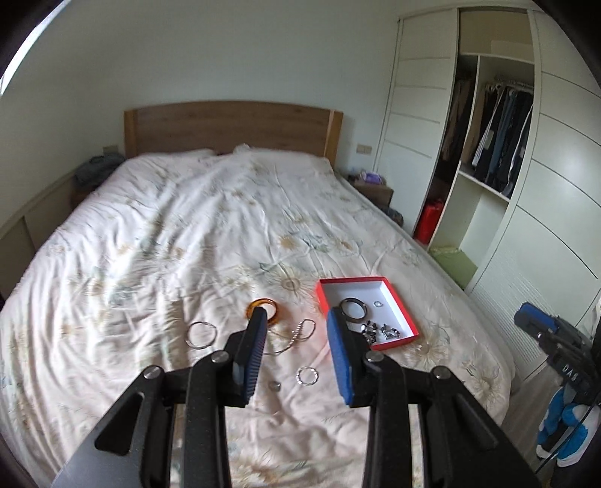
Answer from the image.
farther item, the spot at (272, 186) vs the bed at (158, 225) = spot at (272, 186)
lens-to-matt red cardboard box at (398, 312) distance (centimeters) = 54.8
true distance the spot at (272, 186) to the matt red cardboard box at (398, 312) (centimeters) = 94.2
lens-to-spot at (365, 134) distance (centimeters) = 196.3
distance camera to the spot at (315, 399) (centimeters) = 36.3
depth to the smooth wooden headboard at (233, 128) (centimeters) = 160.0
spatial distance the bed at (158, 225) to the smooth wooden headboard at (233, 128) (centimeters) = 124.2
